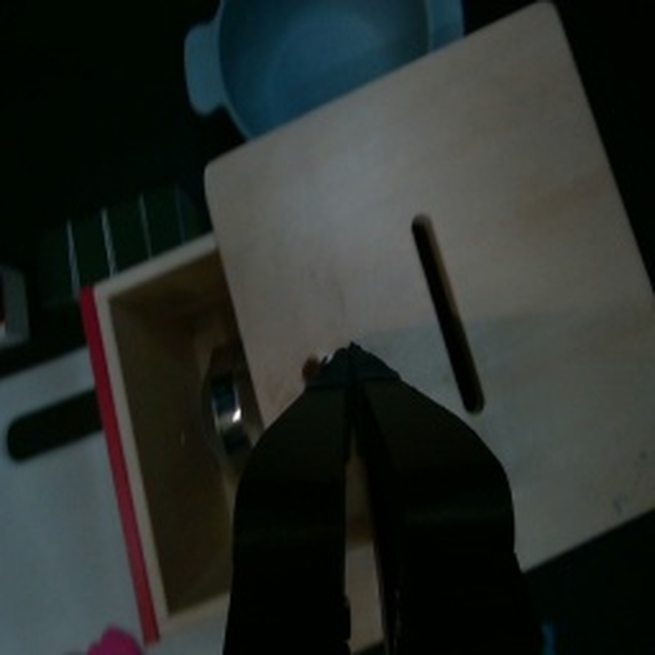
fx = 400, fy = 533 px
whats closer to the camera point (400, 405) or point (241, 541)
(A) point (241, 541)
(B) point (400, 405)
A
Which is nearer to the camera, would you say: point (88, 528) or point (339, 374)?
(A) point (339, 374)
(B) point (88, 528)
A
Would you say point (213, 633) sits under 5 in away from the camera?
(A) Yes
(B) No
B
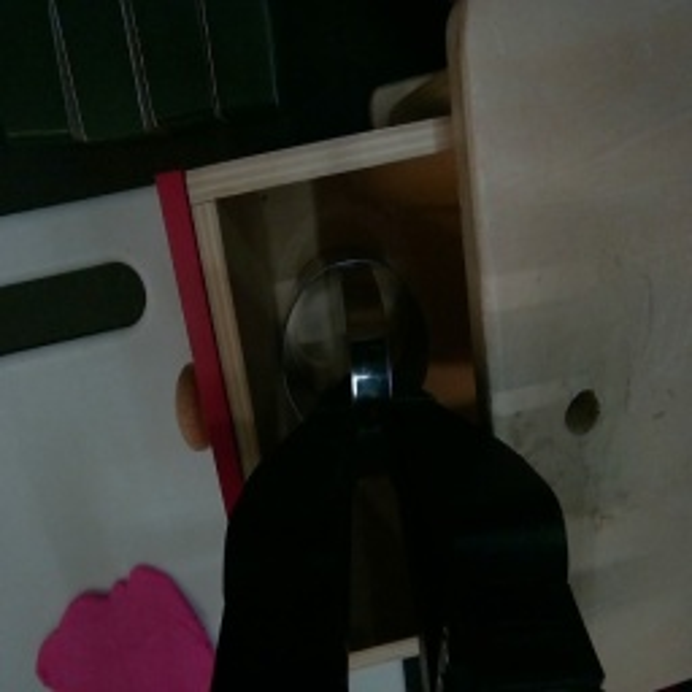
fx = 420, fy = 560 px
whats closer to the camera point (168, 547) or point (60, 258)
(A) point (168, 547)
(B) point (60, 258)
B
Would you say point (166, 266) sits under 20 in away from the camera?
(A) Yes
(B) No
A
